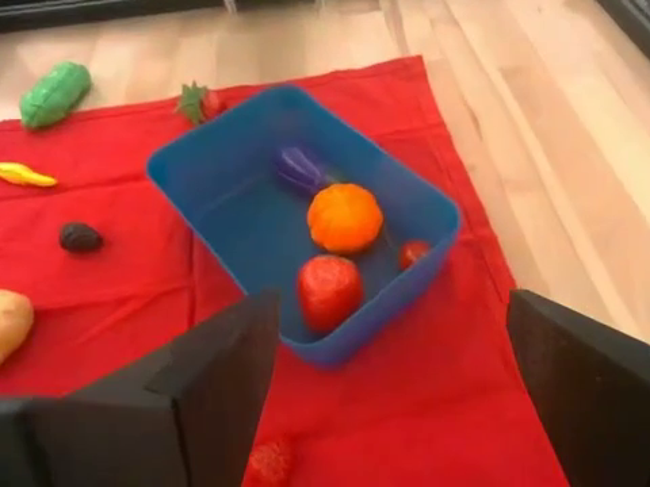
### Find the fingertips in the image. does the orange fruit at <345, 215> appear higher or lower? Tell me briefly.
The orange fruit at <345, 215> is higher in the image.

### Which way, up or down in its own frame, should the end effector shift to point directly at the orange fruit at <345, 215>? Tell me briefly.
It's down.

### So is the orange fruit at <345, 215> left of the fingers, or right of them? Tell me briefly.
Easy: left.

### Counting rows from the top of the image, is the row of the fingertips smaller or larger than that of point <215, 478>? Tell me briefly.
The row number is smaller for the fingertips.

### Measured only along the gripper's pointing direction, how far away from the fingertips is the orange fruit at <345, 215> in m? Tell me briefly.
The orange fruit at <345, 215> is 0.195 m ahead.

